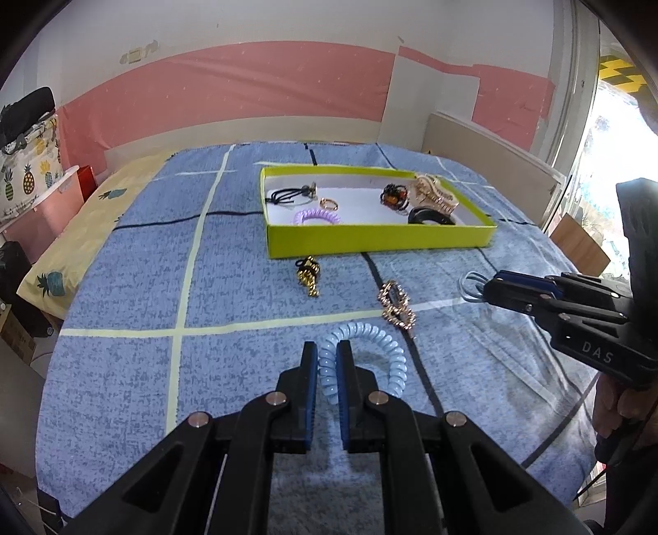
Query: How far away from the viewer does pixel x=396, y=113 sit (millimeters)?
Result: About 1216 mm from the camera.
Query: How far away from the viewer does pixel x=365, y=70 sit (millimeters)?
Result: About 1016 mm from the camera.
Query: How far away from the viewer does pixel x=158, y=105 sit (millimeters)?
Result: About 904 mm from the camera.
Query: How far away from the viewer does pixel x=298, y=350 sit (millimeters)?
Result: About 159 mm from the camera.
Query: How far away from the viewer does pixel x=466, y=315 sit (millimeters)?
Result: About 196 mm from the camera.
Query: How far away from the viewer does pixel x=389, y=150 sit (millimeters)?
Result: About 505 mm from the camera.
